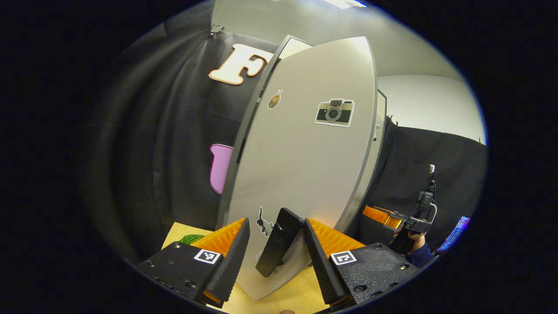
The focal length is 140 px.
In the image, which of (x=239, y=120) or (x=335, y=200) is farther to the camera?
(x=239, y=120)

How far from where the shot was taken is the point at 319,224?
11.1cm

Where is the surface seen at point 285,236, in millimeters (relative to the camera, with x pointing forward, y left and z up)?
(133, -7, -98)

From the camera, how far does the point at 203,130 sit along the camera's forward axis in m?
0.53

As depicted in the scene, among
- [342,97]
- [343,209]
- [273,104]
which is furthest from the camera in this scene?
[273,104]

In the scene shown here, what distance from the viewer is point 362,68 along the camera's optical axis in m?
0.10

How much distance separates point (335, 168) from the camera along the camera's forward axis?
0.12 m

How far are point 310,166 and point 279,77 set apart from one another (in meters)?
0.23

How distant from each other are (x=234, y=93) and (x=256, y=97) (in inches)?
13.69

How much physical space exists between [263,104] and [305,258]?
0.29 m

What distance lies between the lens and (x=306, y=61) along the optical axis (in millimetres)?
186

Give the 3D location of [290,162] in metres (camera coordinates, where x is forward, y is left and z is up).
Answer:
(0.166, -0.013, -0.005)

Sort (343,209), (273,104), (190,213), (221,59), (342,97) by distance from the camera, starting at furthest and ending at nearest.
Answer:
(190,213), (221,59), (273,104), (342,97), (343,209)

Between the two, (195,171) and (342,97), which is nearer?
(342,97)

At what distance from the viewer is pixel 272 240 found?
0.15 meters

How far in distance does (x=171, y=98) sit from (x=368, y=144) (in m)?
0.71

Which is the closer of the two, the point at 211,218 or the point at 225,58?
the point at 225,58

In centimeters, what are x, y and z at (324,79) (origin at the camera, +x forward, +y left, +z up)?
(14.8, -5.9, 11.9)

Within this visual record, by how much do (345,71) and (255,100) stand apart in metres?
0.20

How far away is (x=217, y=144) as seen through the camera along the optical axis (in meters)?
0.57

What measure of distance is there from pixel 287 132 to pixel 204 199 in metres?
0.63

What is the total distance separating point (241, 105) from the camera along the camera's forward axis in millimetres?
562

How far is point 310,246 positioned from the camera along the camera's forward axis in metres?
0.09
